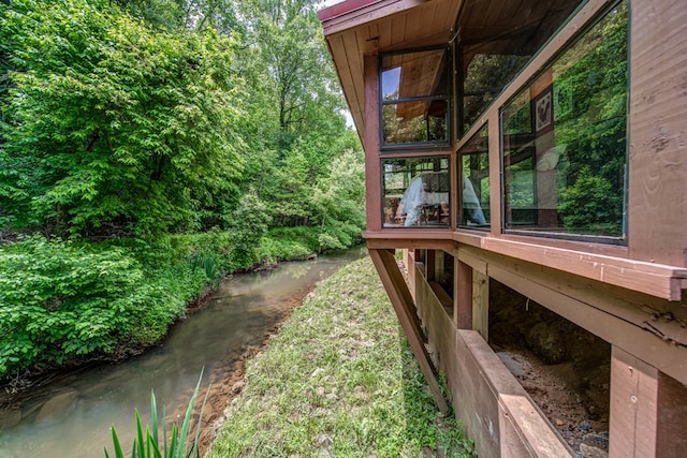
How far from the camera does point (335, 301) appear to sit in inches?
259

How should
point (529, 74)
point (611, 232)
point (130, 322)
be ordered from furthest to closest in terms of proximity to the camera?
point (130, 322), point (529, 74), point (611, 232)

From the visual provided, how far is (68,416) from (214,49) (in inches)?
292

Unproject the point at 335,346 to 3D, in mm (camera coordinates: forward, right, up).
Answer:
(4520, -136, -1991)

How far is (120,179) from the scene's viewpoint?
556 centimetres

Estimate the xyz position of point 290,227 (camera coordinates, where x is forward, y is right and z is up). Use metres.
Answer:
(14.32, -2.84, 0.06)

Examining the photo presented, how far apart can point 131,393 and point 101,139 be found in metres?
4.89

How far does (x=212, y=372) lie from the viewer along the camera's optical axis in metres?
4.56

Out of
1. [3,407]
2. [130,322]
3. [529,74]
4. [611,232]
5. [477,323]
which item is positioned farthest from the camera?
[130,322]

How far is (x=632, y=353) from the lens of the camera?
857 mm

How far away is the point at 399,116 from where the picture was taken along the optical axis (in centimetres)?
291

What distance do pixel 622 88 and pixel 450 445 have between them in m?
2.99

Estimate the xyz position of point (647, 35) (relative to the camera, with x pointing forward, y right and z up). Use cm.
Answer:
(73, 83, 52)

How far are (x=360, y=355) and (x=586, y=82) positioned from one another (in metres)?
4.07

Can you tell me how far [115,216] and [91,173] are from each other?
3.28 ft

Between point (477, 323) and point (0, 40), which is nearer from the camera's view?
point (477, 323)

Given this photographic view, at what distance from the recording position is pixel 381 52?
287 cm

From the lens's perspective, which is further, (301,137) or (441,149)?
(301,137)

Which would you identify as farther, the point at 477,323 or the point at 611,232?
the point at 477,323

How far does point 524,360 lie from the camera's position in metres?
2.50

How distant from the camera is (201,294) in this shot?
751cm

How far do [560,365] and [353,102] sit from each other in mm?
3970

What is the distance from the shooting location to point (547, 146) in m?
1.65
